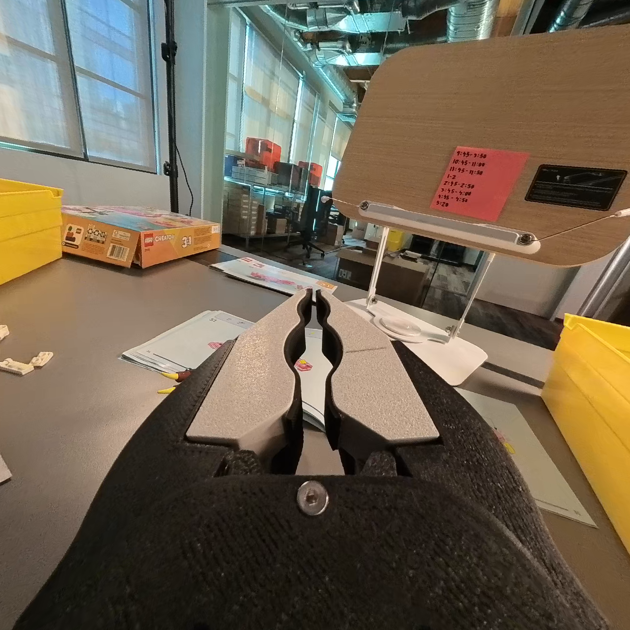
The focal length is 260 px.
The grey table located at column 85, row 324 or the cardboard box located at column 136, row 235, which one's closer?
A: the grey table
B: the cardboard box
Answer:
A
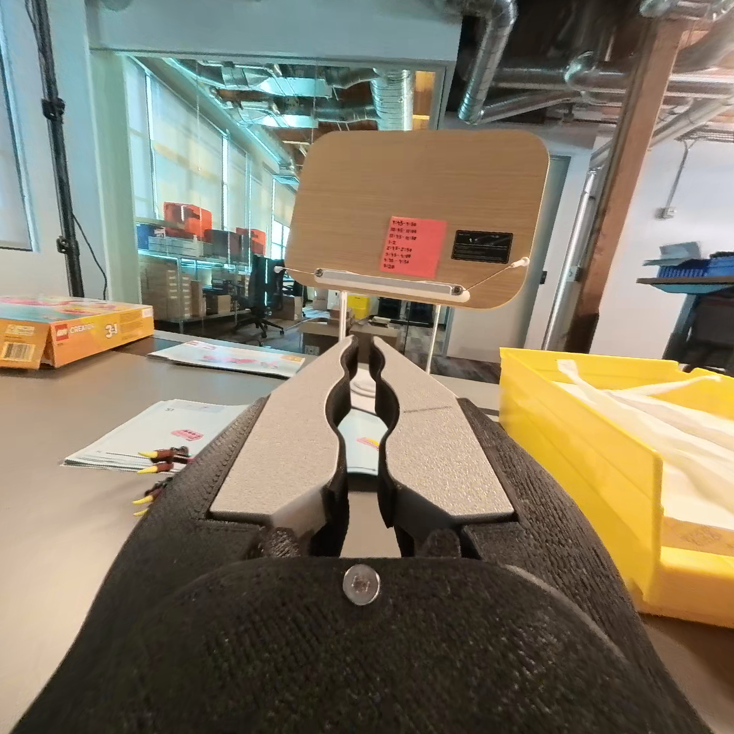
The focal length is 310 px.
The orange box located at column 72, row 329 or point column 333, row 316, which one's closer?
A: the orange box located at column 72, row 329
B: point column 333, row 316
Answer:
A
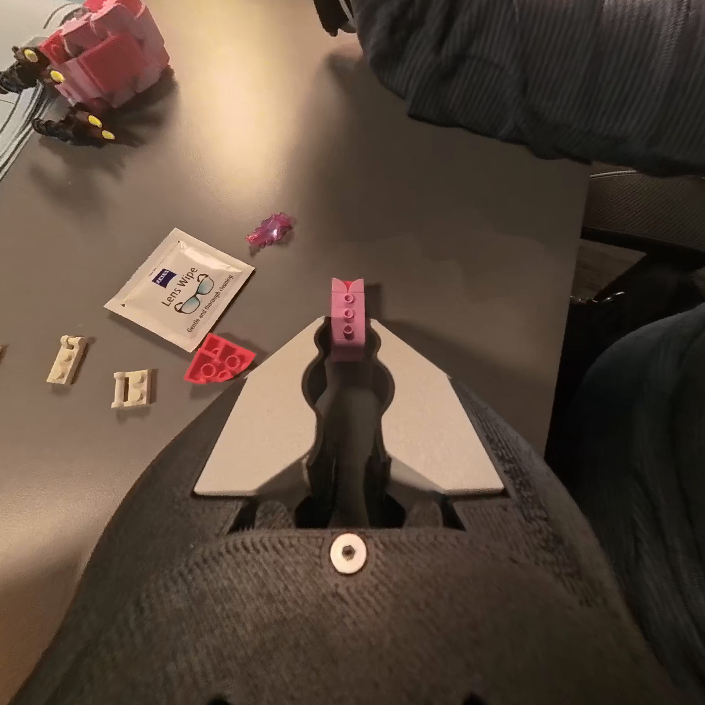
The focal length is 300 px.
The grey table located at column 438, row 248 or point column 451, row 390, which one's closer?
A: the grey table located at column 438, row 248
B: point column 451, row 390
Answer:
B
